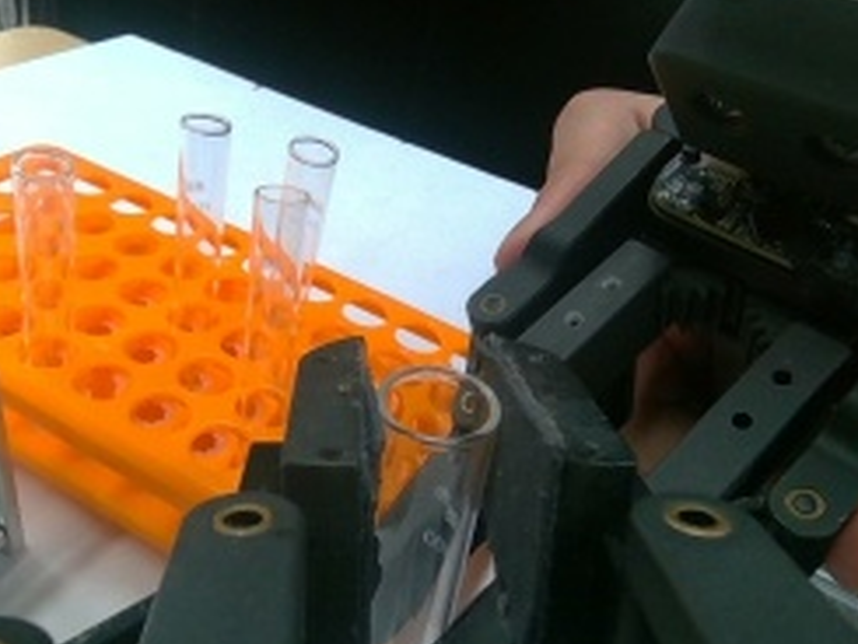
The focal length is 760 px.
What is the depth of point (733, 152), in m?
0.123
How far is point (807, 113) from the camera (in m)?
0.100
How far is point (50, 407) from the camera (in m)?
0.222
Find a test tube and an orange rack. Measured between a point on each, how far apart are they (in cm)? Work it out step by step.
Test tube: pixel (40, 166), depth ≈ 19.5 cm
Orange rack: pixel (127, 428), depth ≈ 21.9 cm
Offset across the image ≈ 7.1 cm
Depth offset = 21.9 - 19.5 = 2.4 cm
Total distance = sqrt(offset across the image^2 + depth offset^2) = sqrt(7.1^2 + 2.4^2) = 7.5 cm
